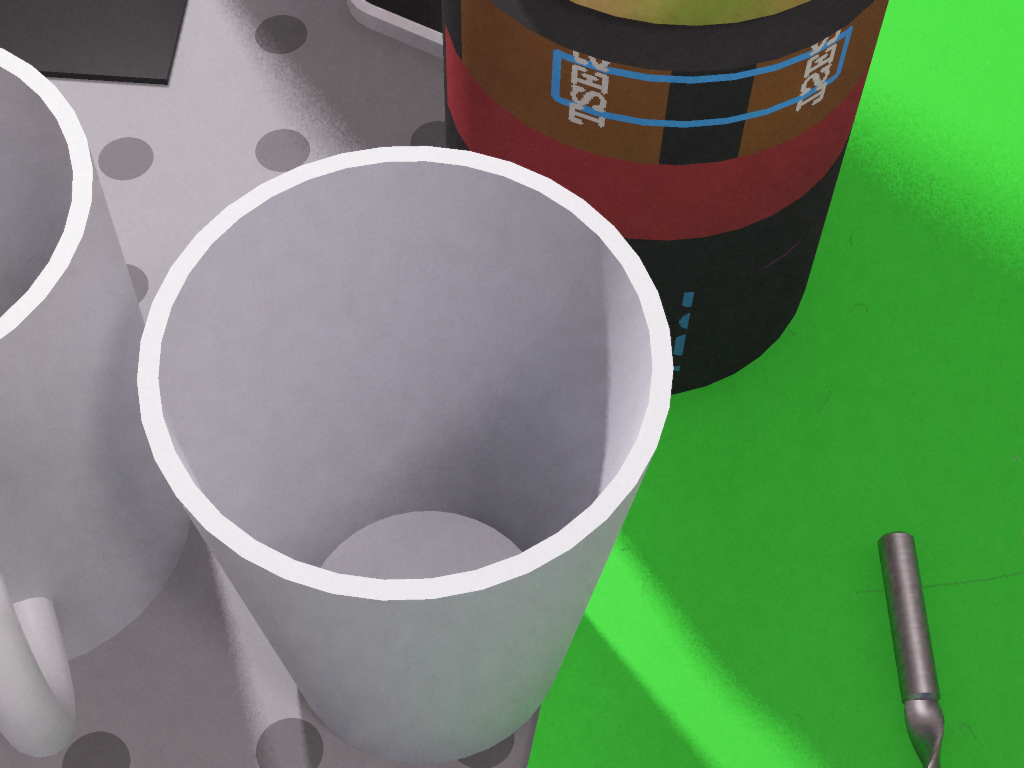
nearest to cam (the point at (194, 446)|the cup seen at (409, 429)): The point at (194, 446).
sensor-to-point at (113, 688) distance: 12.9 inches.
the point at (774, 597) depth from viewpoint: 13.2 inches.
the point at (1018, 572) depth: 13.4 inches.
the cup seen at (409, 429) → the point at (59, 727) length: 3.4 inches.
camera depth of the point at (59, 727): 10.6 inches.
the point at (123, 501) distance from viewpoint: 12.0 inches.
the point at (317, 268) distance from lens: 10.9 inches.
